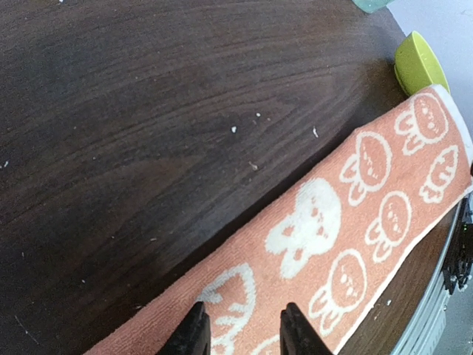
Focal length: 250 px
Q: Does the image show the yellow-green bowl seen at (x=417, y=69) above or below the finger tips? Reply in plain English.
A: In the image, the yellow-green bowl seen at (x=417, y=69) is above the finger tips.
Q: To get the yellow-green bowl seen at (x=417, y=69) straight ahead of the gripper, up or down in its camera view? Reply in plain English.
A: Should be up.
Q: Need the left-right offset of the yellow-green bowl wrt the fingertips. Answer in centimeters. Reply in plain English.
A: 20.6 cm to the right.
